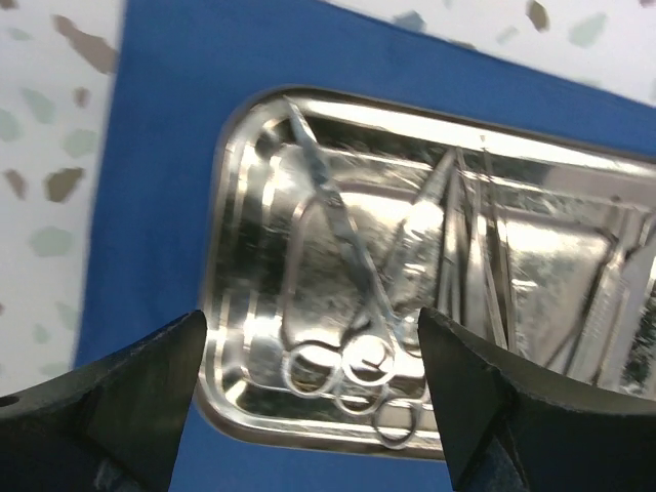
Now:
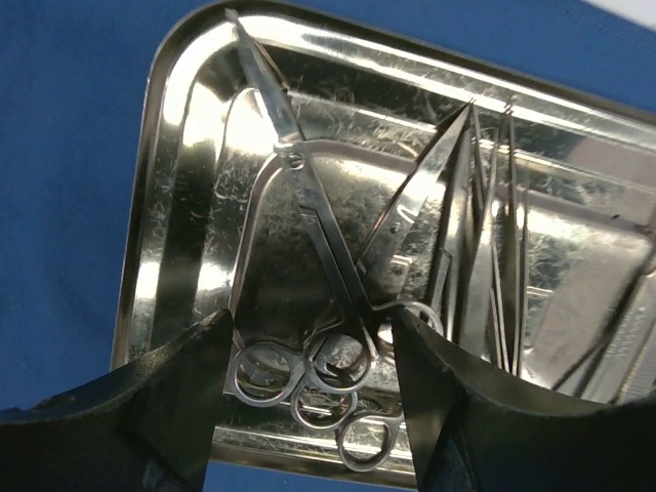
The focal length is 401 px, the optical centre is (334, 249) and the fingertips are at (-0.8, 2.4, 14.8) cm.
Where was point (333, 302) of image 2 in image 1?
[362, 308]
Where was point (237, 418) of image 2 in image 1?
[290, 410]
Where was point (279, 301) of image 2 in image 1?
[319, 309]
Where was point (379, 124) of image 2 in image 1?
[388, 166]
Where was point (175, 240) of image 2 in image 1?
[237, 266]
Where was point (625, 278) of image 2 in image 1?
[591, 270]
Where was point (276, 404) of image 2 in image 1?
[321, 396]
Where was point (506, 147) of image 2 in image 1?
[485, 176]
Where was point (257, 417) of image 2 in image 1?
[307, 408]
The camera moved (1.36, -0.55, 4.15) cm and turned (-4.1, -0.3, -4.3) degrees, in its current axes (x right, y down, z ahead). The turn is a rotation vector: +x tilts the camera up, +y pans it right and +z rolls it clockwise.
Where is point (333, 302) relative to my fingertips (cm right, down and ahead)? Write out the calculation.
In image 1: (362, 308)
Lens distortion: small
With the camera's turn undone = (362, 308) rotated by (4.1, 0.3, 4.3) degrees = (360, 281)
Disparity in x = 360 - 333 = 27 px
Pixels from centre = 360 - 334 = 26 px
Depth = (focal length * move right - pixels from centre * move ahead) / disparity = (401 * 1.36 - 26 * 4.15) / 27 = (545.36 - 107.9) / 27 = 437.46 / 27 = 16.2 cm
Right of the camera = (x - centre x) * depth / focal length = (333 - 334) * 16.2 / 401 = 0.0 cm
Down from the camera = (y - centre y) * depth / focal length = (302 - 249) * 16.2 / 401 = 2.1 cm
Offset = (right, down, depth) - fingertips = (0.0, 2.1, 16.2) - (-0.8, 2.4, 14.8) = (0.8, -0.3, 1.4) cm
Would closing now pinch that exact spot? maybe
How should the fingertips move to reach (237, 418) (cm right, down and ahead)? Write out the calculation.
In image 1: (290, 410)
Lens distortion: small
With the camera's turn undone = (290, 410) rotated by (4.1, 0.3, 4.3) degrees = (283, 374)
Disparity in x = 283 - 237 = 46 px
Pixels from centre = 283 - 334 = -51 px
Depth = (focal length * move right - pixels from centre * move ahead) / disparity = (401 * 1.36 - (-51) * 4.15) / 46 = (545.36 - (-211.65)) / 46 = 757.01 / 46 = 16.5 cm
Right of the camera = (x - centre x) * depth / focal length = (237 - 334) * 16.5 / 401 = -4.0 cm
Down from the camera = (y - centre y) * depth / focal length = (418 - 249) * 16.5 / 401 = 7.0 cm
Offset = (right, down, depth) - fingertips = (-4.0, 7.0, 16.5) - (-0.8, 2.4, 14.8) = (-3.2, 4.6, 1.7) cm
Would closing now pinch that exact spot? no
